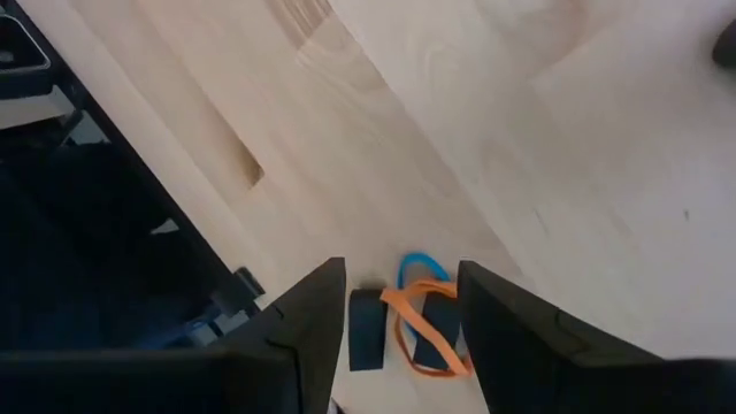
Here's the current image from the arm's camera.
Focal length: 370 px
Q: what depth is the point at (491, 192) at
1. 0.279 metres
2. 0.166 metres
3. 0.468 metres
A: 2
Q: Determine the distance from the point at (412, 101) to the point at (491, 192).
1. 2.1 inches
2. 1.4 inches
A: 1
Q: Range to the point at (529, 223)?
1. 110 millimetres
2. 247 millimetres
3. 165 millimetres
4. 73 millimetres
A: 3
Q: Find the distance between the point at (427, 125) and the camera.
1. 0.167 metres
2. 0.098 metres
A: 1
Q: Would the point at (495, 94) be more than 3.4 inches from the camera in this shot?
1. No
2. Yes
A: 2
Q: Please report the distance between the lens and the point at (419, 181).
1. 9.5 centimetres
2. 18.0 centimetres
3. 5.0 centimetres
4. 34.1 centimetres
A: 2
